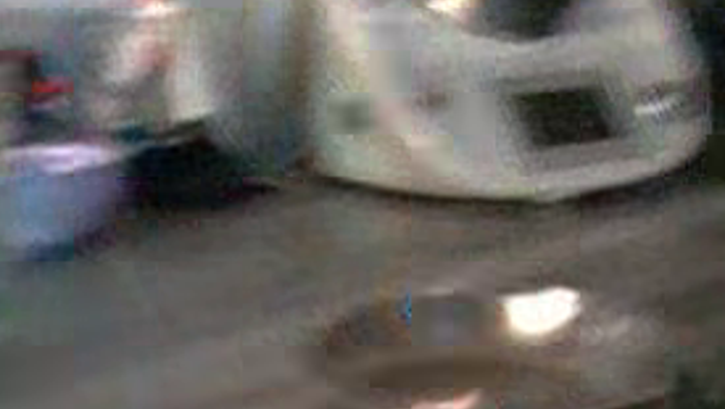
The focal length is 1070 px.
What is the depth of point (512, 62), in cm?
80.9
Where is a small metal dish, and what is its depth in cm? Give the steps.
Pixel: (533, 357)
Edges: (317, 367), (676, 353)
Apparent size = √((676 − 317)² + (367 − 353)²) = 359 px
Physical size ≈ 15.1 cm
Distance from the camera = focal length × physical size ÷ apparent size = 1070 × 15.1 ÷ 359 = 45.0 cm
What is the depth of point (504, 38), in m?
0.818
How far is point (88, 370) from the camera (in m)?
0.531
